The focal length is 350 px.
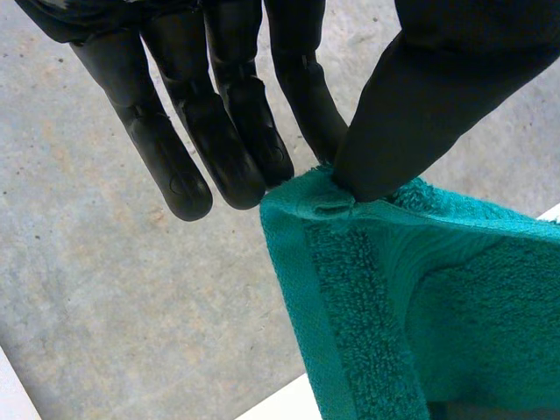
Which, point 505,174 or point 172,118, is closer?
point 172,118

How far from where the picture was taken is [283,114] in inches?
28.21

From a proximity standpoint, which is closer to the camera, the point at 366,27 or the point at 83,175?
the point at 83,175

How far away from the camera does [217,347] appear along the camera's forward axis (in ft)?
2.142

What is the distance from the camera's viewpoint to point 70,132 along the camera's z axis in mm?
623

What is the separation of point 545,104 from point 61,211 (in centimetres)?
113.1

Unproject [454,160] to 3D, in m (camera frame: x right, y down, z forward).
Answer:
(0.407, -0.117, 0.798)

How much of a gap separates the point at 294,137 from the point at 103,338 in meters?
0.526

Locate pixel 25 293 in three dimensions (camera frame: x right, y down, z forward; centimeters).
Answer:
(-44.0, 14.4, 59.1)

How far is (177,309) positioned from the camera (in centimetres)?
64.3

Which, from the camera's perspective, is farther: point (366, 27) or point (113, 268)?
point (366, 27)

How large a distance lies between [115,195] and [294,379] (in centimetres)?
49.5

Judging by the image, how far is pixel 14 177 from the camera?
599 mm

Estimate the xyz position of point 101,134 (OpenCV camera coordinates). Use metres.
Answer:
(-0.330, -0.139, 0.634)

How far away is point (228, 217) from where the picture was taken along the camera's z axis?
67.5 centimetres

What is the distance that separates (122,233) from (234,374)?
341mm

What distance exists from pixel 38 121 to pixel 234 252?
42.4cm

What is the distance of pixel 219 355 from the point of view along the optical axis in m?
0.652

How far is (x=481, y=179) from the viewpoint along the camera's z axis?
0.811 m

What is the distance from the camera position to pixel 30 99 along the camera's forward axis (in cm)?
61.2

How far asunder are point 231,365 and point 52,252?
1.263ft
